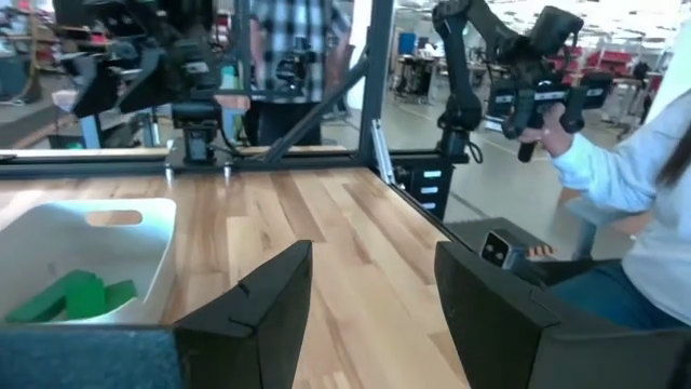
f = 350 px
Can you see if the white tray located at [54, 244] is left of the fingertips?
yes
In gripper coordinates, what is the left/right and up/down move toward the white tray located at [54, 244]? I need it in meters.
0.330 m to the left, 0.121 m down
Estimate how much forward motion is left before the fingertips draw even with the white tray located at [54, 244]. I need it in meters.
about 0.238 m
